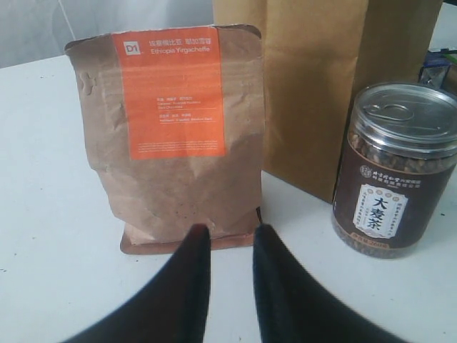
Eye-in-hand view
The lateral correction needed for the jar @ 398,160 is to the right.
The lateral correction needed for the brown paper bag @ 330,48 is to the right.
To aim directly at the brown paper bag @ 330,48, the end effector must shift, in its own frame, up.
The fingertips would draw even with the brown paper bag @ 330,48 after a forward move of 161 millimetres.
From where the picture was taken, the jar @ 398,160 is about 226 millimetres away.
